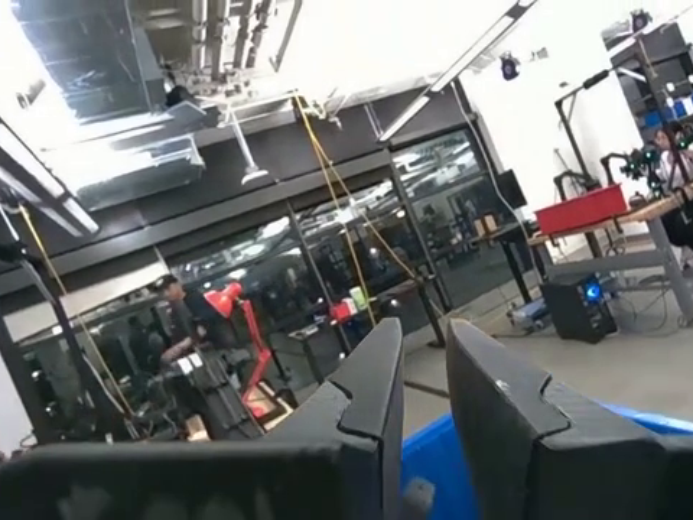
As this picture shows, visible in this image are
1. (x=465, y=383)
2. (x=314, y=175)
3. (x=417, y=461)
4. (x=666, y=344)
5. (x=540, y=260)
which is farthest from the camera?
(x=314, y=175)

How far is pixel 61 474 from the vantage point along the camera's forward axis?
0.121 ft

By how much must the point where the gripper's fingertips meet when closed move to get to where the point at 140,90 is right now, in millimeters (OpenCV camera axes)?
(-1284, -1068, 2911)

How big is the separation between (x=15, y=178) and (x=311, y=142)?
319.4 centimetres

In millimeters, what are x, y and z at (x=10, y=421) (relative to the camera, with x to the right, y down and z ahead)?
(-1407, 679, 2113)

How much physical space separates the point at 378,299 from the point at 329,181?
146.6 centimetres

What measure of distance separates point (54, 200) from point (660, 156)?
436.6cm

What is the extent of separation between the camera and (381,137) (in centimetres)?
557.1

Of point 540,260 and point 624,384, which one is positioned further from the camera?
point 540,260

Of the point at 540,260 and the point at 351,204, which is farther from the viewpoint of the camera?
the point at 351,204

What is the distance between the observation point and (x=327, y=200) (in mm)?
5407

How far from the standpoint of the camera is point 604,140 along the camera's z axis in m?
4.133

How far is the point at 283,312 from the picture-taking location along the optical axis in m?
5.159

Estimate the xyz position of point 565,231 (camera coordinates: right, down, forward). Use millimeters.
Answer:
(1709, -221, 3531)

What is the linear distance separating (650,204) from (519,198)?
55.77 inches

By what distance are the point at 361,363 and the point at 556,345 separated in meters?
4.039

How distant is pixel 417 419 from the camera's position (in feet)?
11.430

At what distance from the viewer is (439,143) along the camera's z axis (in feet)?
18.619

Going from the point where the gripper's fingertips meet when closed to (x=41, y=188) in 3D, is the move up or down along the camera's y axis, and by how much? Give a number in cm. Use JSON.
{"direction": "up", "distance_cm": 46.3}

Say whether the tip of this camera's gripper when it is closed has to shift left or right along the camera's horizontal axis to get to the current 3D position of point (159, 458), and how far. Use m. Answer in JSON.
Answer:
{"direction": "left", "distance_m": 0.034}

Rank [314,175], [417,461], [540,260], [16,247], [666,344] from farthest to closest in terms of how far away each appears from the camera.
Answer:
[314,175] > [540,260] > [666,344] > [16,247] > [417,461]

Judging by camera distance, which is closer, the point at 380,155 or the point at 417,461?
the point at 417,461

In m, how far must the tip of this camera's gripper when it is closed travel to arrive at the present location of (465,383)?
0.019

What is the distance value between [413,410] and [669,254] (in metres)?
2.176

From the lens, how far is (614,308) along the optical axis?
352.6cm

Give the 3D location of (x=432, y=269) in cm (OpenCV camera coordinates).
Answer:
(100.5, 10.7, 541.3)

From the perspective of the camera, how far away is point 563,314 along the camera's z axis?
3625 mm
